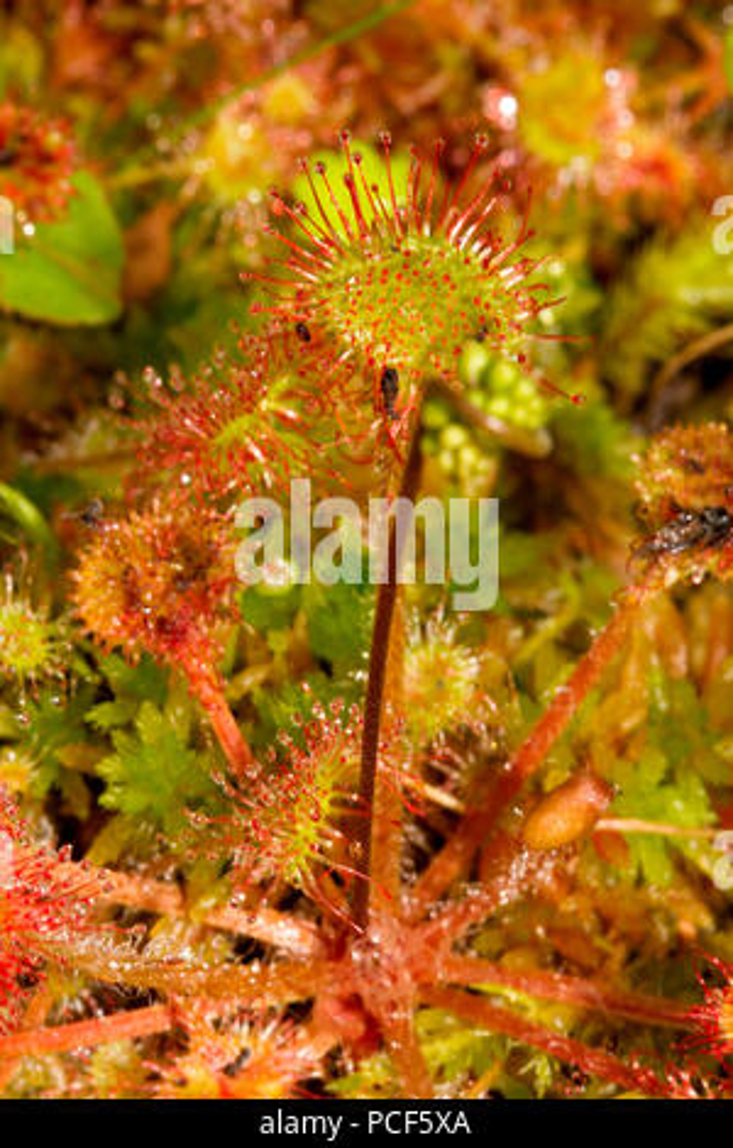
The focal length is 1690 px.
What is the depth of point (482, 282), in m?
0.088
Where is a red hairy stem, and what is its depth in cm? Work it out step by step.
Position in the image: (377, 704)
Endpoints: (362, 929), (416, 416)
Size in pixels = sqrt((416 - 362)^2 + (929 - 416)^2) = 516 px
True size ≈ 2.8 cm
Depth = focal length * true size / size in pixels = 1690 * 2.8 / 516 = 9.2 cm
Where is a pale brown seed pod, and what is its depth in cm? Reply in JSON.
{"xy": [568, 812], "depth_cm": 9.2}
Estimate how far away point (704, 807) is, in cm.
10.4
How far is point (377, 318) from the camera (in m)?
0.087
